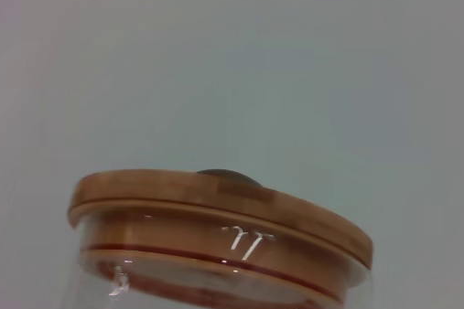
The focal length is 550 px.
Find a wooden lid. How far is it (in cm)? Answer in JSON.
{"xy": [205, 193], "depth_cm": 22.5}
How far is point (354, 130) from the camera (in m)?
0.437
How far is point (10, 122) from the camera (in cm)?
42.0
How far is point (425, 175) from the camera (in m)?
0.409
